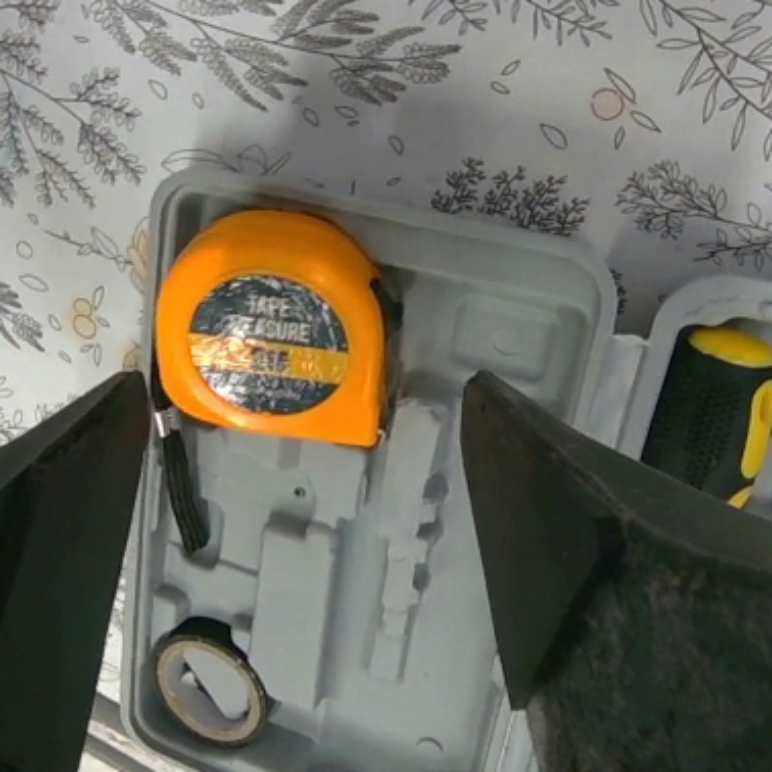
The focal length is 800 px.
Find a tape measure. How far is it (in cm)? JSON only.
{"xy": [278, 313], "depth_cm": 19.5}
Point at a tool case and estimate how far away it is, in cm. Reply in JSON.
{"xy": [335, 576], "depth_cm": 23.4}
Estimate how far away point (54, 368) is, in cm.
27.2
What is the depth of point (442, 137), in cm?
20.6
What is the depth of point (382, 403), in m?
0.211
